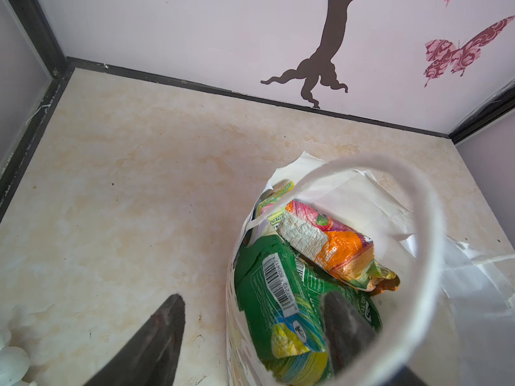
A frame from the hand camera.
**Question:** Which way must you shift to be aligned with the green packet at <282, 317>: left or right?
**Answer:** right

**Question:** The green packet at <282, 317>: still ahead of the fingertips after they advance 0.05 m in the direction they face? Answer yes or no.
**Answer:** no

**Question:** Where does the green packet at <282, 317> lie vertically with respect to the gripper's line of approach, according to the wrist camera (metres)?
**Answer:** down 0.047

